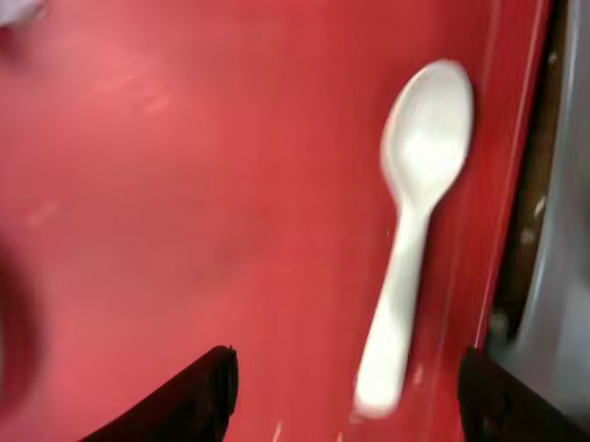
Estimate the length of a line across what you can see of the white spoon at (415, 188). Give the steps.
Physical span ≈ 17.1 cm
Opposite edges: (370, 415), (441, 60)
Apparent span = √((441 − 370)² + (415 − 60)²) = 362 px
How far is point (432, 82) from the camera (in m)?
0.154
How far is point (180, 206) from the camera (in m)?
0.178
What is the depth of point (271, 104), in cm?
16.6
